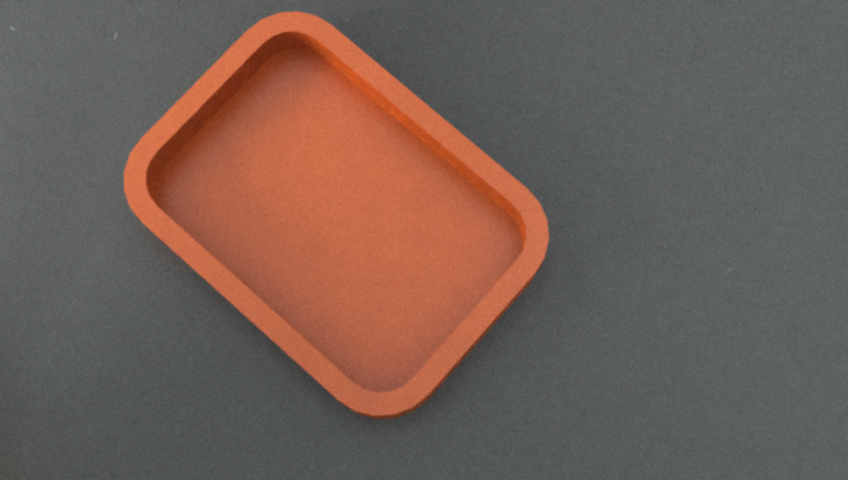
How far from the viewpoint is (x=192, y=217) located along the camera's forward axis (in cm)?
35.6

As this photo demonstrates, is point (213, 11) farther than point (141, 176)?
Yes

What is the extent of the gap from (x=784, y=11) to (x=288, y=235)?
7.29 inches

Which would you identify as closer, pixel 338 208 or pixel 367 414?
pixel 367 414

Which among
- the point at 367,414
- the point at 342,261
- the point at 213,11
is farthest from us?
the point at 213,11

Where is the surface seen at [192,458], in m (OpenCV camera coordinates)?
(-0.073, 0.068, 0.342)

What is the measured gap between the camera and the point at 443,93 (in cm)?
36.8

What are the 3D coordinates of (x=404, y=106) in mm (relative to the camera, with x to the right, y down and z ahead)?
(-6, -43, 350)

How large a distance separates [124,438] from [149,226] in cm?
6.7

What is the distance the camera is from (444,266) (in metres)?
0.35

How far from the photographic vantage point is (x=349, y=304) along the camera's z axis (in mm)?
349

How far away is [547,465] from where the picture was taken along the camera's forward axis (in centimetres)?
34.0

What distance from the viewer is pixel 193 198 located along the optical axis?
357 millimetres

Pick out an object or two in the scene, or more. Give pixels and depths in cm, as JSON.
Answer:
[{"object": "tray", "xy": [337, 213], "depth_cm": 35.6}]

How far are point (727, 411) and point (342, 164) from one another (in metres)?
0.15

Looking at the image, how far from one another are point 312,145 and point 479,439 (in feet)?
0.36

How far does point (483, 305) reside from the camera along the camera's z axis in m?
0.34

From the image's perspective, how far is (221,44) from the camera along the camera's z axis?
1.221ft
